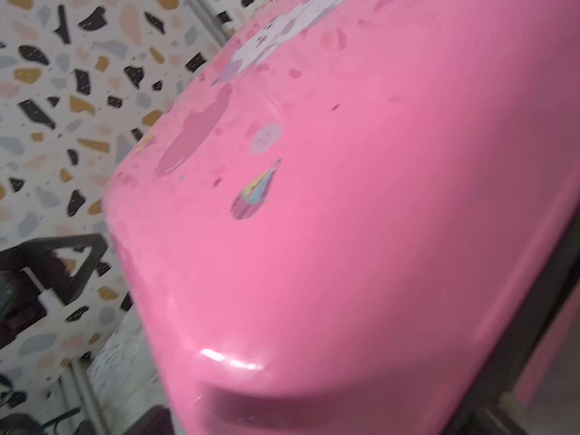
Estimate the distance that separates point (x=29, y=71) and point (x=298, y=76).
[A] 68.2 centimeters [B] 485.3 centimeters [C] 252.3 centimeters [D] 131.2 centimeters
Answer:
[A] 68.2 centimeters
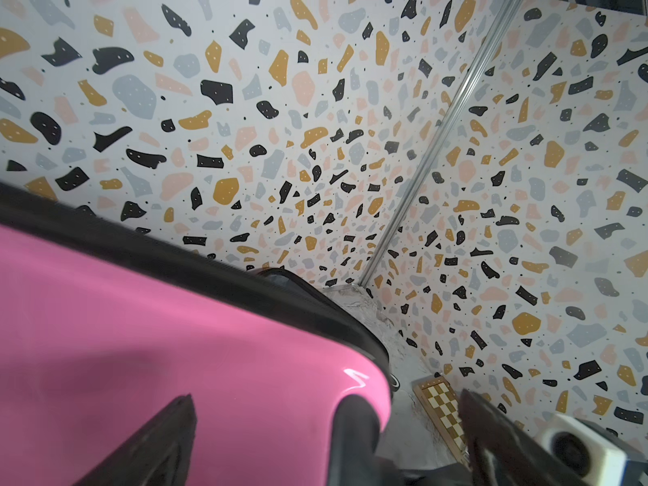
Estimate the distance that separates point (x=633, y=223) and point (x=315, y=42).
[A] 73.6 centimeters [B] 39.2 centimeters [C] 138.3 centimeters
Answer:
[A] 73.6 centimeters
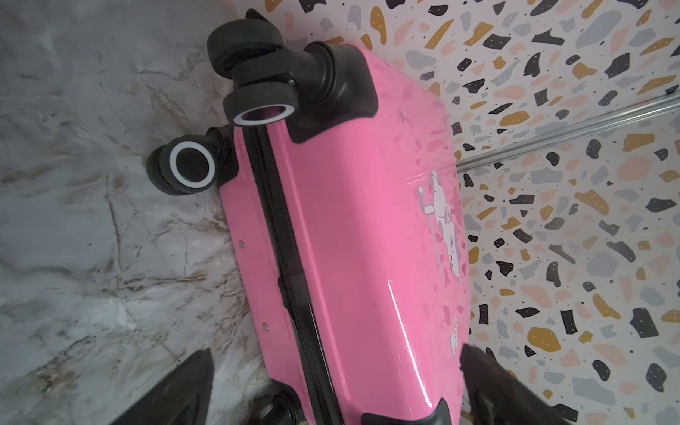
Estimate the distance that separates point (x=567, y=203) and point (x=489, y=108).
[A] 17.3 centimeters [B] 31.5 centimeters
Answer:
[B] 31.5 centimeters
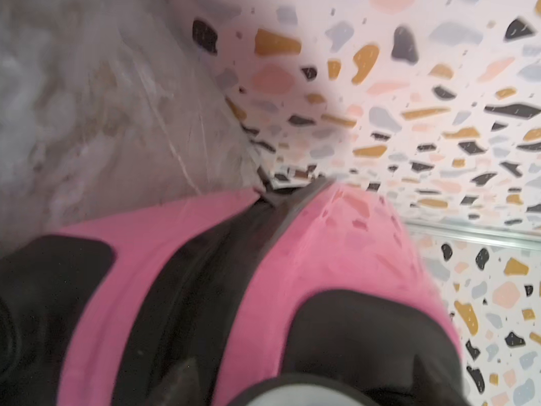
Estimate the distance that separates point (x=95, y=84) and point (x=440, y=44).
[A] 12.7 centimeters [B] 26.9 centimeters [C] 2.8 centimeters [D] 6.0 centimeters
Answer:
[B] 26.9 centimeters
